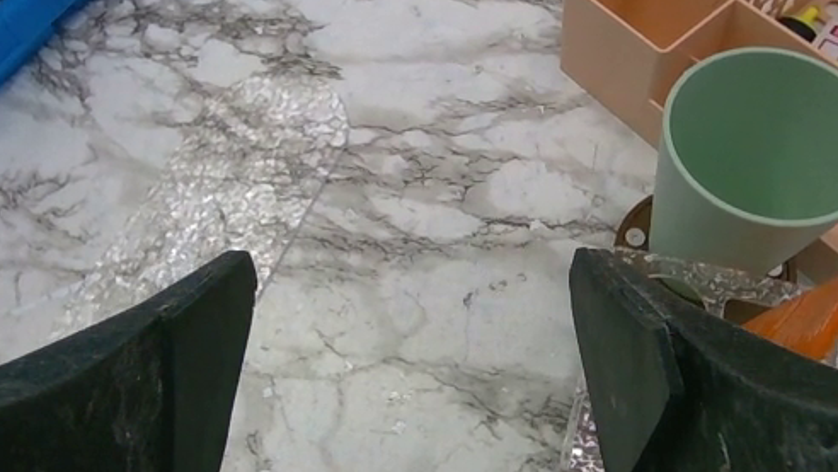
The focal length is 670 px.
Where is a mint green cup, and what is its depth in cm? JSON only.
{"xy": [774, 149], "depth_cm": 33.0}
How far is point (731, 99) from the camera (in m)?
0.31
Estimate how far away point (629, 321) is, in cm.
10.5
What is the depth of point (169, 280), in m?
0.44
